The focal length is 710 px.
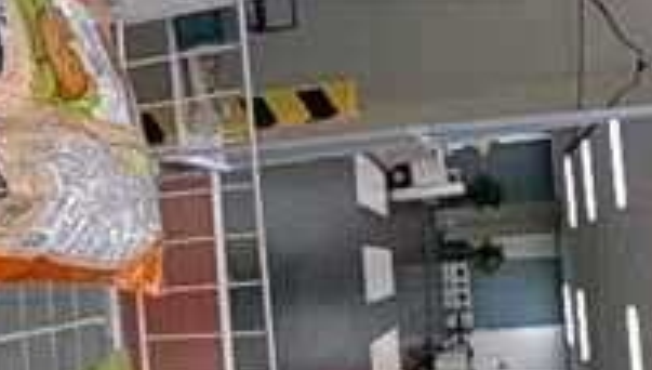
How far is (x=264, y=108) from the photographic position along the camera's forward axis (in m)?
2.17

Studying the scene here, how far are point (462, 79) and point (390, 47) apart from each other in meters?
0.22

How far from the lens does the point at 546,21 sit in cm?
198.1

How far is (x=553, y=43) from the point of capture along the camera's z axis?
1.98 meters

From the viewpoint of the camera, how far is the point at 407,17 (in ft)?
6.79

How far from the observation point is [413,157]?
344.67 inches

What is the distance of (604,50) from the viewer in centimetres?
194.0

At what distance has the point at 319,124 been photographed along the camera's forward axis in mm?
2130

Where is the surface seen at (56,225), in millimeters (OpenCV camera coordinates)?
(-104, 16, 265)

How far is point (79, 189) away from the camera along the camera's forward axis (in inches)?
10.86

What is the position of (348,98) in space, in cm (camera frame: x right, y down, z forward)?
(6.1, -24.4, 206.9)

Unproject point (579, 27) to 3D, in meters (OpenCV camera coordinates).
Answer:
(0.665, -0.412, 1.950)

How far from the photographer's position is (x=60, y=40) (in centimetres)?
28.5
